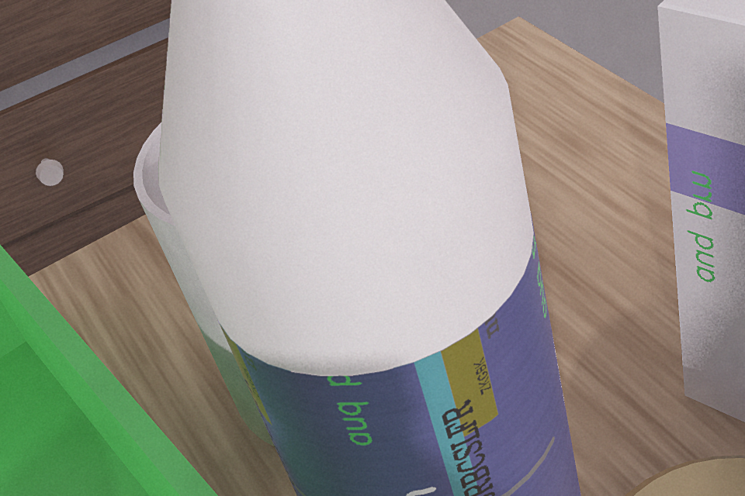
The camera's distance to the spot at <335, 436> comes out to 25.6 cm.
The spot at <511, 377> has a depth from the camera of 25.8 cm.
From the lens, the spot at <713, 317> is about 36.4 cm away.
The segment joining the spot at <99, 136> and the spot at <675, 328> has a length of 89.9 cm.
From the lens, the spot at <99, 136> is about 121.8 cm away.
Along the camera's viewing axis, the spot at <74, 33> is 117.2 cm out.
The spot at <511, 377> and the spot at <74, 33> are 100.4 cm apart.
